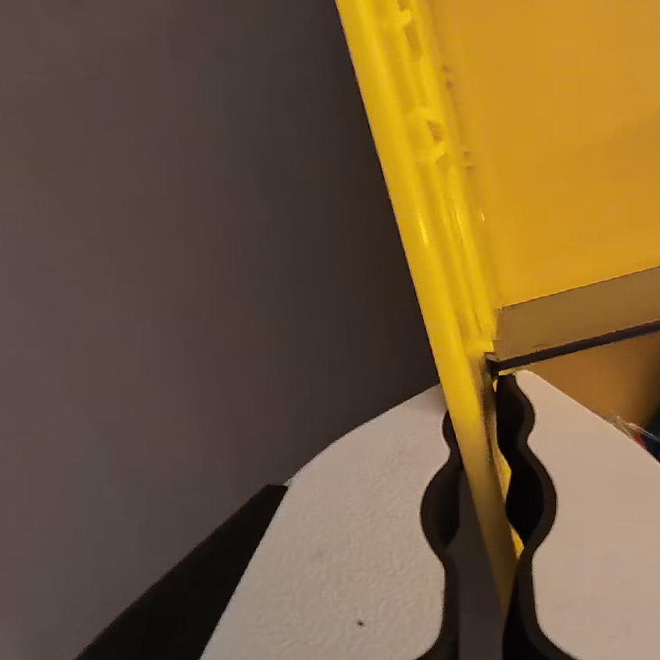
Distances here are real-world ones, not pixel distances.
(1) Measure the point at [49, 246] to the point at [3, 26], straight line. Answer in a sentence.
Solution: The straight-line distance between the point at [49, 246] and the point at [3, 26] is 2.3 in.
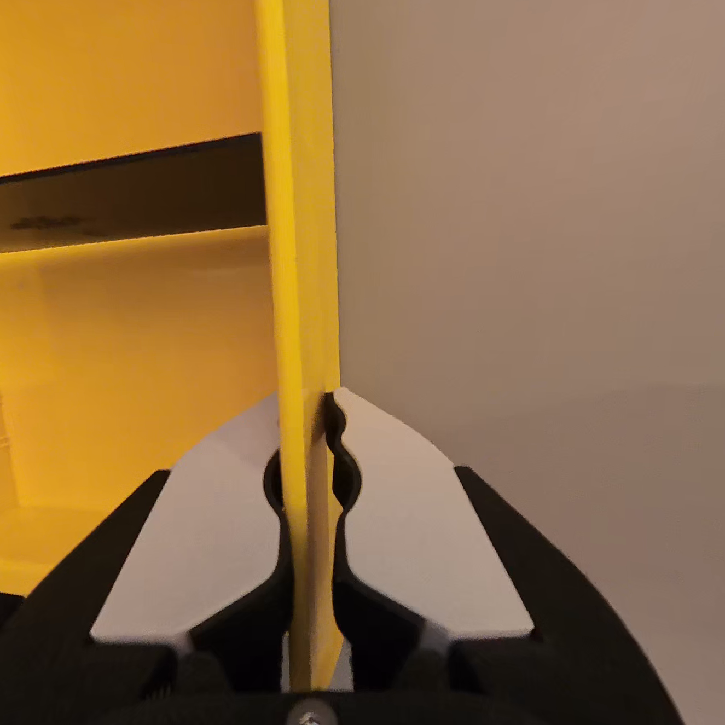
(2) Measure the point at [12, 464] to the point at [656, 639], straight line. Answer in a sentence.
Solution: The straight-line distance between the point at [12, 464] and the point at [656, 639] is 12.0 in.
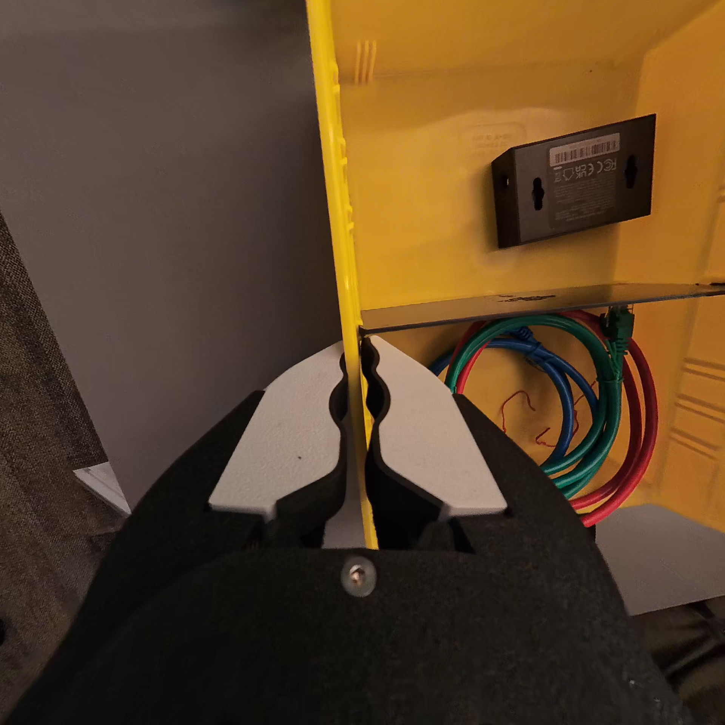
(3) Measure the point at [247, 454] to the point at [59, 623], straight line. Answer in a sentence.
Solution: The straight-line distance between the point at [247, 454] and the point at [59, 623] is 72.0 in.
